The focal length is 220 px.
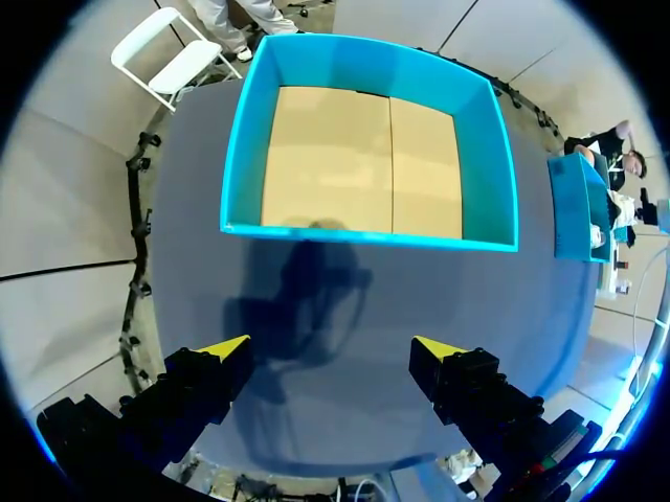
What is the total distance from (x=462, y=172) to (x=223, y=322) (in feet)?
1.71

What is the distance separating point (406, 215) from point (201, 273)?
0.36 metres

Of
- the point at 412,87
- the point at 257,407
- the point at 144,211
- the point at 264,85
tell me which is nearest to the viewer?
the point at 264,85

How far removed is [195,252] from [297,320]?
0.706 feet

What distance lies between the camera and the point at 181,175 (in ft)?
1.06

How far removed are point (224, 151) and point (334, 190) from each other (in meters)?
0.21

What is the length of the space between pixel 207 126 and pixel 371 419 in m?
0.68

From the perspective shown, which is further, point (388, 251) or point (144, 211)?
point (144, 211)

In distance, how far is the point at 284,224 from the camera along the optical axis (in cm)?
33.7

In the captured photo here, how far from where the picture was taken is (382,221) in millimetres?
349

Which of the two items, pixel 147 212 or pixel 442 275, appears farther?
pixel 147 212

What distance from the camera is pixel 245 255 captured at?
34.1 centimetres

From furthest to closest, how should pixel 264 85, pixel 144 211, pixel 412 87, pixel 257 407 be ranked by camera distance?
pixel 144 211
pixel 257 407
pixel 412 87
pixel 264 85

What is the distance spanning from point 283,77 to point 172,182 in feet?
0.93

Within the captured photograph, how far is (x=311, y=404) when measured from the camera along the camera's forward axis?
364mm

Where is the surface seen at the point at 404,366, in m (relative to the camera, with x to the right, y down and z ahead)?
(0.138, 0.213, 0.373)

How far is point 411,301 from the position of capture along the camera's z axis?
36.6cm

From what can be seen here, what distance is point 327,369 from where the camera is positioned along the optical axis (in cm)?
36.2

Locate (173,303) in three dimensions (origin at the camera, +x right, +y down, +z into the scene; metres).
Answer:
(-0.303, 0.091, 0.334)

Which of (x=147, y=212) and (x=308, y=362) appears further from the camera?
(x=147, y=212)

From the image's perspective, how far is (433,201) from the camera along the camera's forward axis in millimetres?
355

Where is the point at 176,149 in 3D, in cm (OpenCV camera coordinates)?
(-30.8, -21.1, 31.7)

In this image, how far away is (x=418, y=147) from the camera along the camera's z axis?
0.35 m
